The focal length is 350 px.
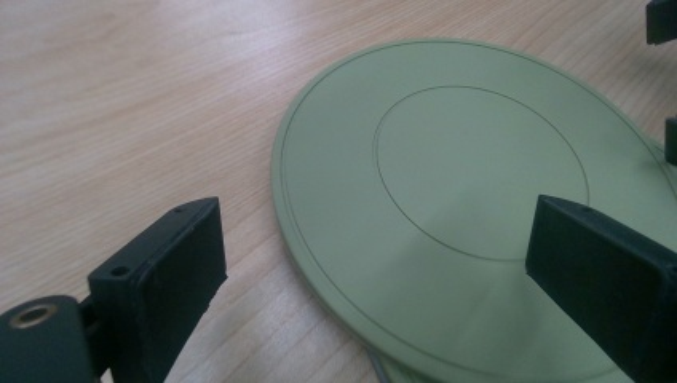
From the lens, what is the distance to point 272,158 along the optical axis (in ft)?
0.428

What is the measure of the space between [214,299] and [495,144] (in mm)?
124

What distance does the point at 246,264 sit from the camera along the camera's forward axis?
0.403 ft

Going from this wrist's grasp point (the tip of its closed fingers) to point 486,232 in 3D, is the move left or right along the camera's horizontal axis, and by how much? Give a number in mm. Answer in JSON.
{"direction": "right", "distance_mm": 39}

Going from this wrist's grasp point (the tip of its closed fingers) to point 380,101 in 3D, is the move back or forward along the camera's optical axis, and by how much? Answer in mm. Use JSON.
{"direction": "forward", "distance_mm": 35}

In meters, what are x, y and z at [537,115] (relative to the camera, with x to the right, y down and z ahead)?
(0.088, -0.034, 0.153)

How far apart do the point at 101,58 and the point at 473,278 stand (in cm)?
19.7

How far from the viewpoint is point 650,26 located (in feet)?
0.594

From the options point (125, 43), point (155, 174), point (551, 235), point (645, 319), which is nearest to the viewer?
point (645, 319)

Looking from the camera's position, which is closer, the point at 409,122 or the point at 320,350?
the point at 320,350

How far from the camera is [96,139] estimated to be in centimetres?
14.6

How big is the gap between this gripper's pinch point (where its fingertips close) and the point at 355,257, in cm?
1.5

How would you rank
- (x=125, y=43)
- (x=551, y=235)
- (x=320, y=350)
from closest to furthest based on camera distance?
(x=551, y=235)
(x=320, y=350)
(x=125, y=43)

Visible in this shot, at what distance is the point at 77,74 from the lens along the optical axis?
6.46 inches

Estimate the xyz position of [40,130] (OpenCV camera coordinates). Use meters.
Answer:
(-0.127, -0.026, 0.146)

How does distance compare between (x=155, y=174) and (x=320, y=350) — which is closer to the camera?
(x=320, y=350)

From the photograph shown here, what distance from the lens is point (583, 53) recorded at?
0.204 meters

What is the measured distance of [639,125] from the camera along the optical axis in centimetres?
17.6

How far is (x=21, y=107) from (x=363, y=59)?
15.4cm

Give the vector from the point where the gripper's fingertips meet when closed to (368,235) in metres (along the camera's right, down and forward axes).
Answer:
(0.000, 0.007, 0.005)

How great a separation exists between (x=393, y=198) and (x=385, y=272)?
28 mm

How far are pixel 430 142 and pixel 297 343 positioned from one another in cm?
9.1

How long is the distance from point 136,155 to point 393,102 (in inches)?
4.35

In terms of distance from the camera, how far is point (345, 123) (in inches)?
5.36

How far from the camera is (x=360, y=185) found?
12.8 cm

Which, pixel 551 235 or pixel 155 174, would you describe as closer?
pixel 551 235

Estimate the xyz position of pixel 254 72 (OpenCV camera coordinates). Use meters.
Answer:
(-0.042, -0.060, 0.174)
